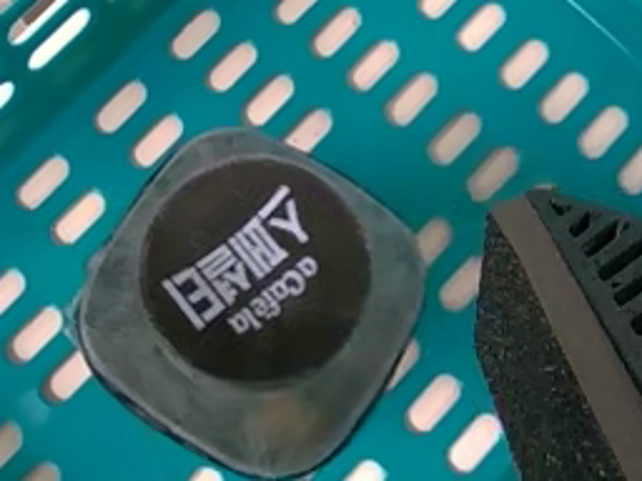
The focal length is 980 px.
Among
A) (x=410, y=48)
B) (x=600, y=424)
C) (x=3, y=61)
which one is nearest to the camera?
(x=600, y=424)

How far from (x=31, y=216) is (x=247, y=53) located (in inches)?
3.69

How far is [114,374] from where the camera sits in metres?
0.198

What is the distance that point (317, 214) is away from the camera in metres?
0.165

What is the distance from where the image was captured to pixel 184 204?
16.3cm

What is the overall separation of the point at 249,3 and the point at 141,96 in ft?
0.168

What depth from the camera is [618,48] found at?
1.146 feet

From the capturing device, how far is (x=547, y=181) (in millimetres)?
342

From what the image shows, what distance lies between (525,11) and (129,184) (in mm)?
153

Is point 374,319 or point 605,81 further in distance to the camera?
point 605,81

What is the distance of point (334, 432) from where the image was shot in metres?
0.202

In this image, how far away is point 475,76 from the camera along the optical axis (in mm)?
345

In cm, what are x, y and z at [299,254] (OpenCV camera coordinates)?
(-0.4, 0.2, 16.4)

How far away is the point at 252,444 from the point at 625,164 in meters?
0.202

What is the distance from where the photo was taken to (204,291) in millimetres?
162

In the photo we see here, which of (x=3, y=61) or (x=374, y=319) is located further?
(x=3, y=61)

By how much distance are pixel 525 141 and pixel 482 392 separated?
0.282ft

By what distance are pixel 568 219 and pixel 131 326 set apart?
4.08 inches

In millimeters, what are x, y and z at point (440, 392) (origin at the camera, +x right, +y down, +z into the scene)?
(38, 48, 328)

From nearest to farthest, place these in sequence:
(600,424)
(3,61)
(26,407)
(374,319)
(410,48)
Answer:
(600,424), (374,319), (3,61), (26,407), (410,48)

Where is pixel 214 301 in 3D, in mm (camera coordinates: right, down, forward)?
(-18, 10, 162)

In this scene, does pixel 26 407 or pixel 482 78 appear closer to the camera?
pixel 26 407

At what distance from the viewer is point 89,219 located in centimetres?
32.7
